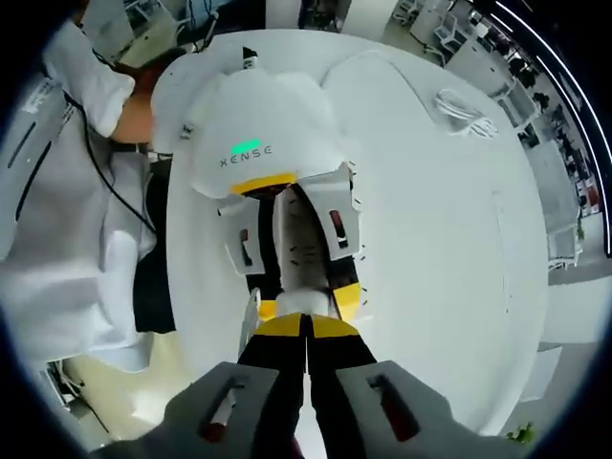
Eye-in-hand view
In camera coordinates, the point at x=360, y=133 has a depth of 10.2 in.
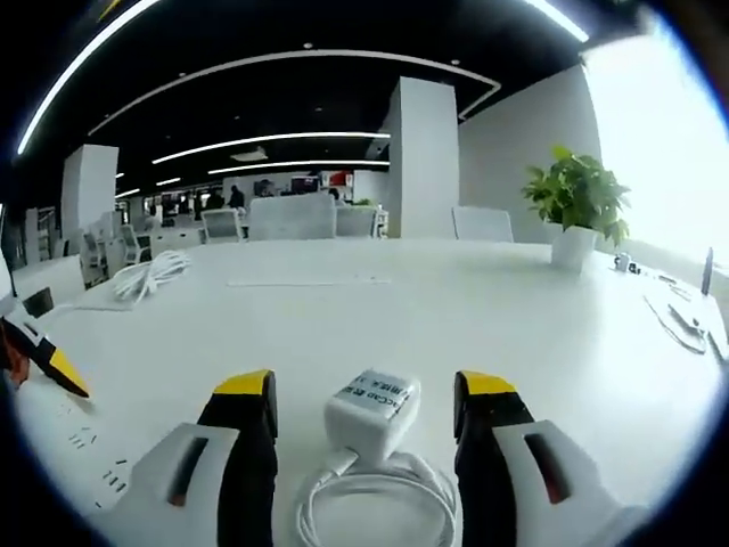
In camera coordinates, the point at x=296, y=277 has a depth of 17.2 in.
